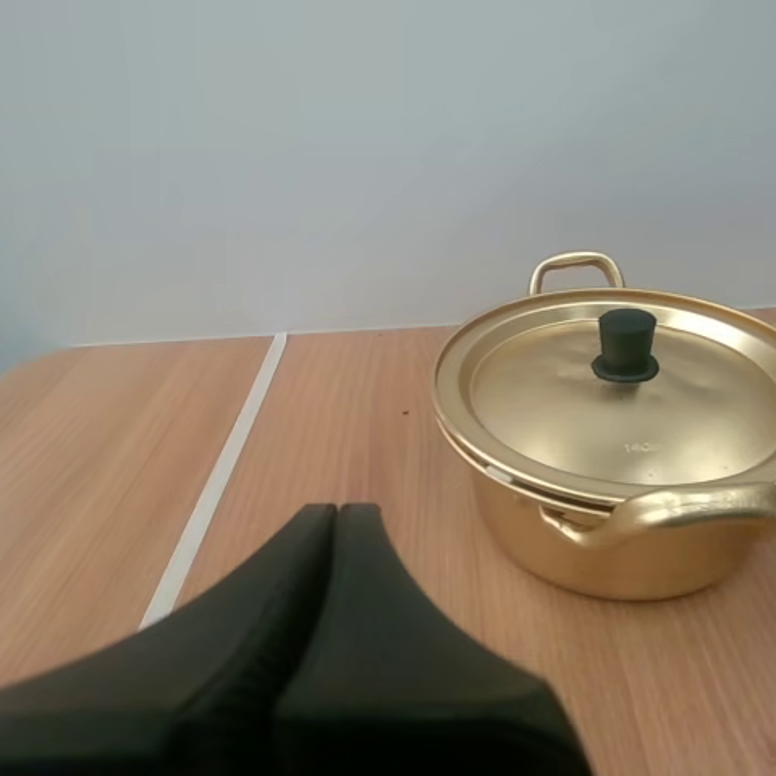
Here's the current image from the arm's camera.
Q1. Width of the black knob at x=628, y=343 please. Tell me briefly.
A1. The breadth of the black knob at x=628, y=343 is about 0.021 m.

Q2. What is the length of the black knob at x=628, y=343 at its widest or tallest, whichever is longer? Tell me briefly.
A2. At its longest, the black knob at x=628, y=343 measures roughly 0.031 m.

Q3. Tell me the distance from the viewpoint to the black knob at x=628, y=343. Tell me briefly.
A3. The black knob at x=628, y=343 lies at roughly 0.258 m from the camera.

